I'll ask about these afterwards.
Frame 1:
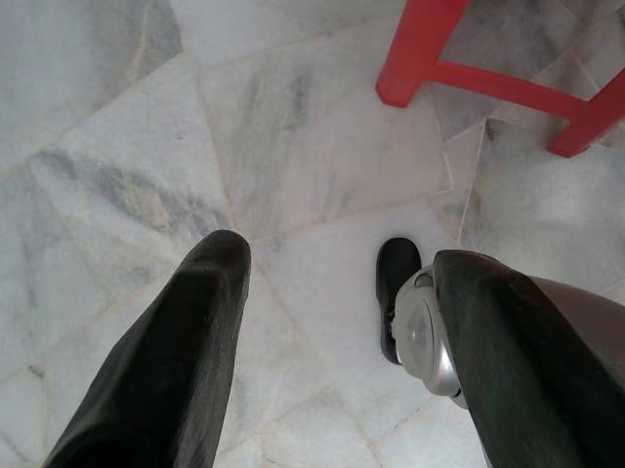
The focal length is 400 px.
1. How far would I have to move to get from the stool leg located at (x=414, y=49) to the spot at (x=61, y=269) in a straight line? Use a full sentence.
The Euclidean distance from the stool leg located at (x=414, y=49) to the spot at (x=61, y=269) measures 67.9 centimeters.
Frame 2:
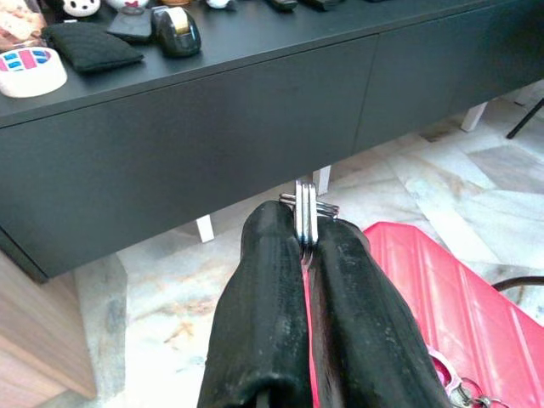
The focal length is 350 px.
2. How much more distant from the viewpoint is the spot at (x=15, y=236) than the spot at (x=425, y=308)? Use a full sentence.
The spot at (x=15, y=236) is more remote from the camera than the spot at (x=425, y=308) by 15.7 centimeters.
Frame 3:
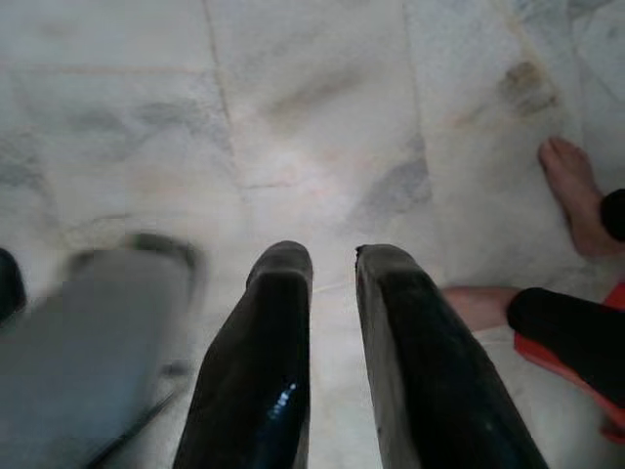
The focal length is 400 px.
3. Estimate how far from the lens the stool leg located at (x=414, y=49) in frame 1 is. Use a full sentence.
From where the picture was taken, the stool leg located at (x=414, y=49) in frame 1 is about 50.9 centimeters away.
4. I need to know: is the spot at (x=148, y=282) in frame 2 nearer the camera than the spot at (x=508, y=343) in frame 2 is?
nope
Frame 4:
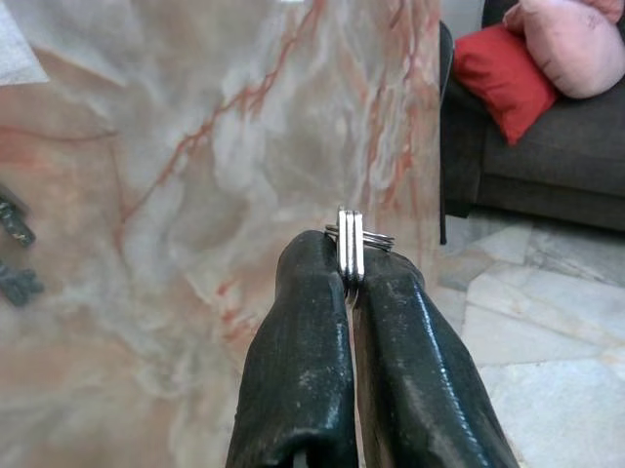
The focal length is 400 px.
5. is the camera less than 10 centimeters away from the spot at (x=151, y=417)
nope
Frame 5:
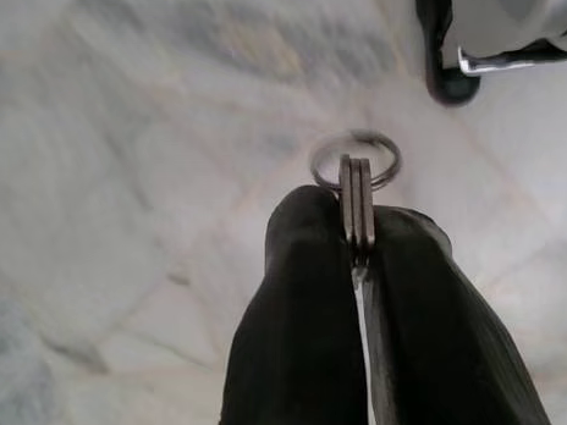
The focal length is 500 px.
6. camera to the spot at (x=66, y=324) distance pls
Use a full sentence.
The spot at (x=66, y=324) lies at roughly 85.4 centimeters from the camera.
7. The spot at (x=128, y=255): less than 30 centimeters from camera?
nope
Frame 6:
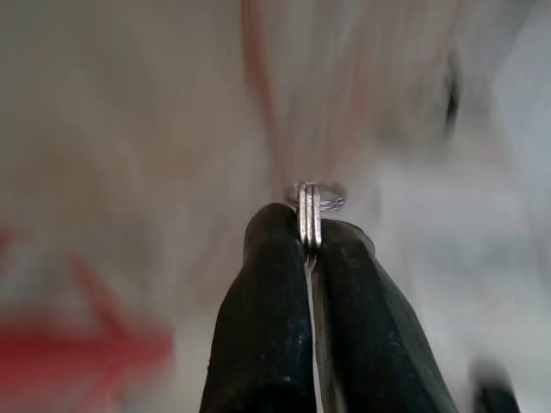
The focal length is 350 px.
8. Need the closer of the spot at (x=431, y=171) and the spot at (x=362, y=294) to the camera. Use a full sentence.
Of the spot at (x=431, y=171) and the spot at (x=362, y=294), the one in front from the camera's view is the spot at (x=362, y=294).
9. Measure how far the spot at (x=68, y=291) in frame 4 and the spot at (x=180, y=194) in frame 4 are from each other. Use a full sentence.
Taking depth into account, the spot at (x=68, y=291) in frame 4 and the spot at (x=180, y=194) in frame 4 are 7.9 centimeters apart.
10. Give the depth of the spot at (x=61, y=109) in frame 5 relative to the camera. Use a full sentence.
From where the picture was taken, the spot at (x=61, y=109) in frame 5 is about 68.6 centimeters away.
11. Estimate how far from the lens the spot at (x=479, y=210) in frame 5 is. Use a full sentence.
The photo places the spot at (x=479, y=210) in frame 5 at a depth of 62.4 centimeters.
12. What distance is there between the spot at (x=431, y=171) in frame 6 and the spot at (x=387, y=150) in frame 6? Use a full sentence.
In the real scene, the spot at (x=431, y=171) in frame 6 and the spot at (x=387, y=150) in frame 6 are separated by 11.1 centimeters, point to point.
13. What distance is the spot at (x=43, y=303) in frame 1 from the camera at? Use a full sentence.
The estimated depth of the spot at (x=43, y=303) in frame 1 from the camera is 69.8 centimeters.
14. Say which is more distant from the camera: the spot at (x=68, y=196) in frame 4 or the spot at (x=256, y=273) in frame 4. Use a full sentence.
When the spot at (x=68, y=196) in frame 4 and the spot at (x=256, y=273) in frame 4 are compared by camera distance, the farther is the spot at (x=256, y=273) in frame 4.
